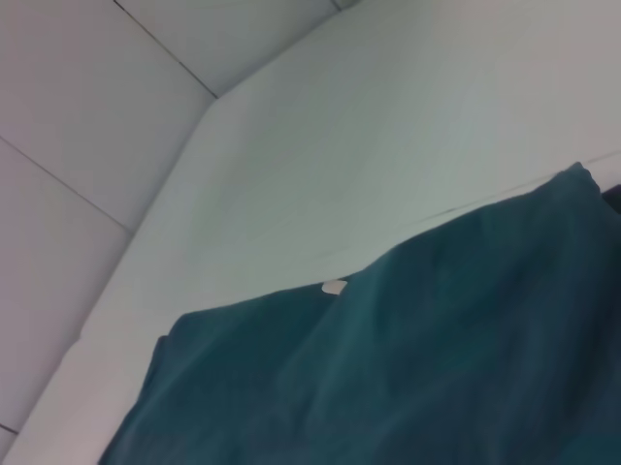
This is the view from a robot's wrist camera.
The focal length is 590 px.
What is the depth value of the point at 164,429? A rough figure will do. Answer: Approximately 22 inches.
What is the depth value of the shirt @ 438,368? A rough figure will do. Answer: Approximately 15 inches.
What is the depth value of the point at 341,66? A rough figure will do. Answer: Approximately 34 inches.
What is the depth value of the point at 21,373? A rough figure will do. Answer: Approximately 36 inches.
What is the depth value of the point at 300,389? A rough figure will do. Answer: Approximately 18 inches.
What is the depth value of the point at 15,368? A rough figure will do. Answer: Approximately 35 inches.
